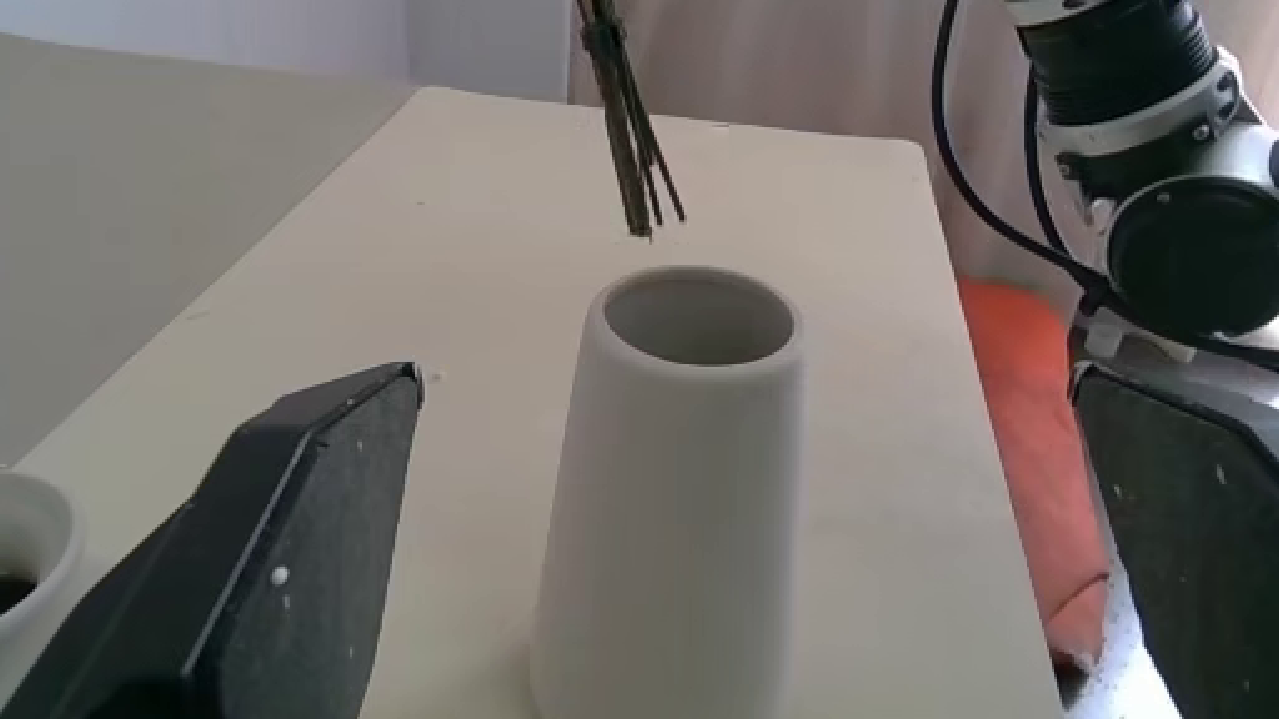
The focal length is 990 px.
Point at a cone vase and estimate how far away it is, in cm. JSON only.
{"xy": [670, 523], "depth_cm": 24.5}
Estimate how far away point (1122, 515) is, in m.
0.093
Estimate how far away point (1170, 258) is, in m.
0.353
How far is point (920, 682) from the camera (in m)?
0.327
